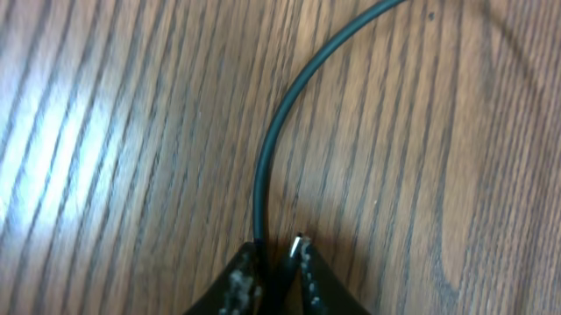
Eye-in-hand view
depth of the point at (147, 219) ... 0.09 m
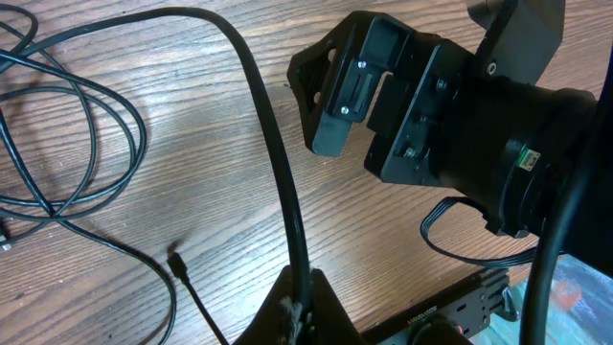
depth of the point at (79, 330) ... 0.28 m
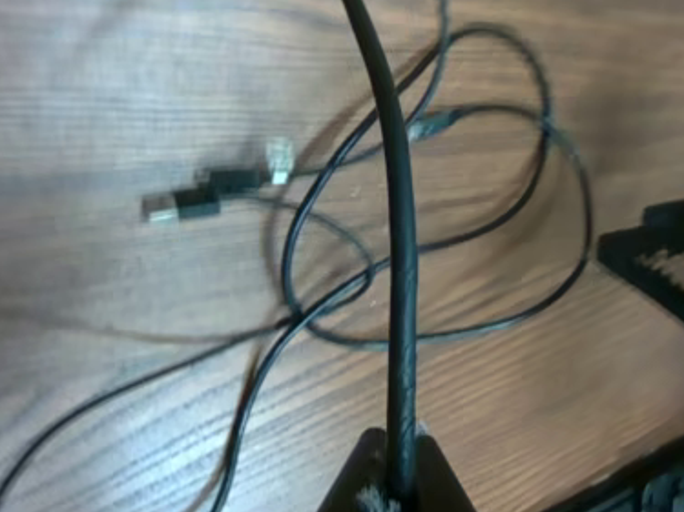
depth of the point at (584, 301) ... 0.42 m
